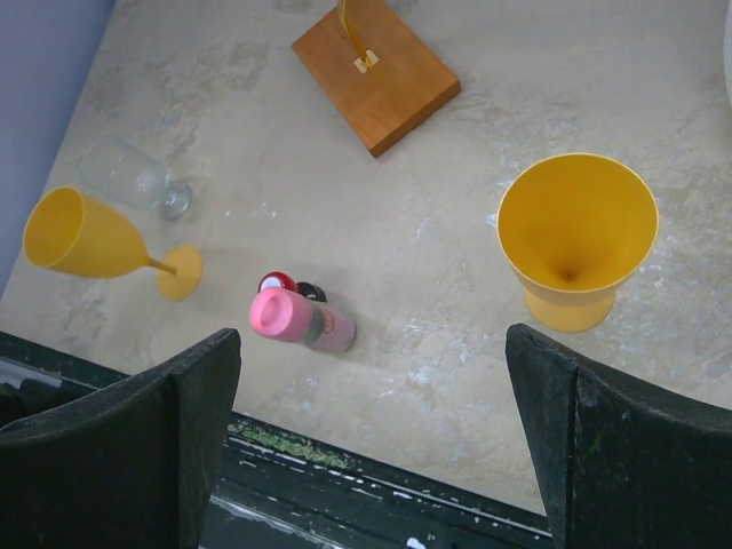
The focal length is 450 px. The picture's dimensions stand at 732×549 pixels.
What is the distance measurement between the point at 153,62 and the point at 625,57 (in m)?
0.675

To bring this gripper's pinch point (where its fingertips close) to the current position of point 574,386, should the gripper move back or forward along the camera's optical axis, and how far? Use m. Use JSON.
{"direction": "back", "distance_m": 0.052}

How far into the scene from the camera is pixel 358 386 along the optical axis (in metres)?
0.447

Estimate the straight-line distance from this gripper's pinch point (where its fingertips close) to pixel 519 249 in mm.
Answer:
174

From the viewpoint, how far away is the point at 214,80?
64.5 centimetres

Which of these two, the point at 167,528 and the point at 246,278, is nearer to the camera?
the point at 167,528

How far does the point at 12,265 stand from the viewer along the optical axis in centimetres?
75.0

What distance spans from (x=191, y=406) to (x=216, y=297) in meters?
0.457

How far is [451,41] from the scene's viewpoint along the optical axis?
50.7cm

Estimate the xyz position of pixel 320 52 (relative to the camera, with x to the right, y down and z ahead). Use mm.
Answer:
(-65, -282, 550)

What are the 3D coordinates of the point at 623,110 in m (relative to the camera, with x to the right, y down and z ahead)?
(0.234, -0.159, 0.415)

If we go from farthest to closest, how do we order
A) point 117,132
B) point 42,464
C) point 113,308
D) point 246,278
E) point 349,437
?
point 117,132, point 113,308, point 246,278, point 349,437, point 42,464

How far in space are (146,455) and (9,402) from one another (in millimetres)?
565

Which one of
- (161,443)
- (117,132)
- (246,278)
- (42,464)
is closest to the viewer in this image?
(42,464)

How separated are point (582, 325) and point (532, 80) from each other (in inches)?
10.06

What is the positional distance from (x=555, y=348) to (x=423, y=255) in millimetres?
343

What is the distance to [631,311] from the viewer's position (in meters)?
0.371

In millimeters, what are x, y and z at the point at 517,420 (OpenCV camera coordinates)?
(124, 120, 384)

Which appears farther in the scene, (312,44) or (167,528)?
(312,44)

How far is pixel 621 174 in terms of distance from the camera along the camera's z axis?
0.809 ft

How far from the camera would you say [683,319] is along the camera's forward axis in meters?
0.356

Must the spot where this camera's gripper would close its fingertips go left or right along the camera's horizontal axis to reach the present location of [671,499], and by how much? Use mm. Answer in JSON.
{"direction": "right", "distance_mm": 46}

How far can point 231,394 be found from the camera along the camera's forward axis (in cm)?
14.1

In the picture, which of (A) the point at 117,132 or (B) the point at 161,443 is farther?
(A) the point at 117,132

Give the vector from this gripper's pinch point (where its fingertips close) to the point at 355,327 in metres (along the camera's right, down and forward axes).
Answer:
(-0.018, 0.033, 0.314)

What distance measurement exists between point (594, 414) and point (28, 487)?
0.312 feet

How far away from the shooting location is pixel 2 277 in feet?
2.424
